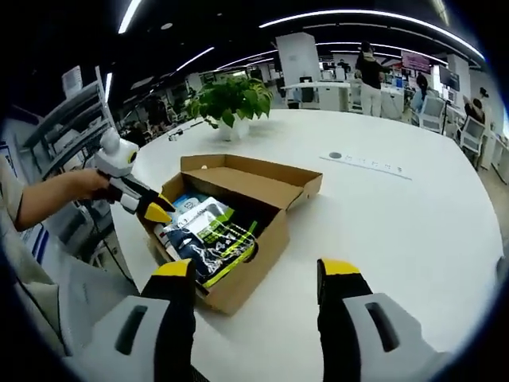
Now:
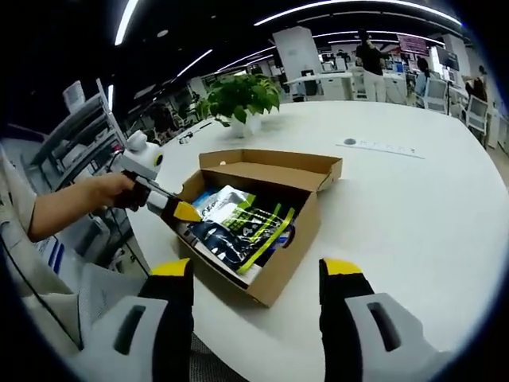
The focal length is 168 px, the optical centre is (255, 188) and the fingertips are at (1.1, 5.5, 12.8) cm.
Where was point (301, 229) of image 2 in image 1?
[265, 246]
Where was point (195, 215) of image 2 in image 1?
[165, 217]
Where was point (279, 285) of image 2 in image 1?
[241, 296]
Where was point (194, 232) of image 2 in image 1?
[170, 238]
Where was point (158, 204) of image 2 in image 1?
[130, 206]
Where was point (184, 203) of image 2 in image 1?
[154, 206]
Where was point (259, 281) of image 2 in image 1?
[219, 291]
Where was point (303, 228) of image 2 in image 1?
[267, 245]
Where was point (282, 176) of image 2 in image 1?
[258, 187]
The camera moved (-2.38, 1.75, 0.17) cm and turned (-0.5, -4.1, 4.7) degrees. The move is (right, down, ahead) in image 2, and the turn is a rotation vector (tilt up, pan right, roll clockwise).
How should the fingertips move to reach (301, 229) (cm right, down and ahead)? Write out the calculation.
In image 1: (265, 246)
Lens distortion: too large to triangulate
Estimated depth ≈ 20.2 cm
Right of the camera ≈ 5.9 cm
Down from the camera ≈ 5.2 cm
From the fingertips = (right, down, depth) - fingertips = (5.9, 5.2, 20.2) - (1.1, 5.5, 12.8) = (4.8, -0.3, 7.4) cm
Between the fingers? no
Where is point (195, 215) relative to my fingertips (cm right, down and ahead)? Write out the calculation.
In image 1: (165, 217)
Lens distortion: too large to triangulate
Estimated depth ≈ 26.6 cm
Right of the camera ≈ -10.1 cm
Down from the camera ≈ 4.5 cm
From the fingertips = (right, down, depth) - fingertips = (-10.1, 4.5, 26.6) - (1.1, 5.5, 12.8) = (-11.2, -1.0, 13.8) cm
Between the fingers? no
